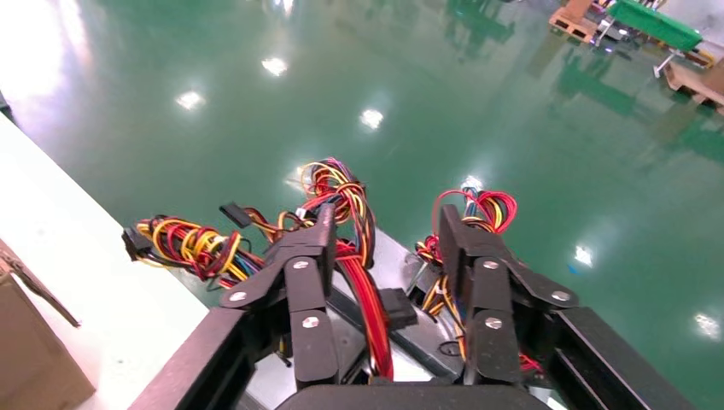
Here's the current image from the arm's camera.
1. I want to know how far the spot at pixel (44,27) is from the camera.
186 centimetres
2. I want to know how far the spot at pixel (39,172) is from the camera.
64 centimetres
3. I want to know how far the spot at pixel (135,134) is from the camera.
160 centimetres
4. I want to know how far the spot at pixel (411,102) is from the camera.
253 centimetres
5. I want to know how far the spot at pixel (66,241) is from the camera.
58 centimetres
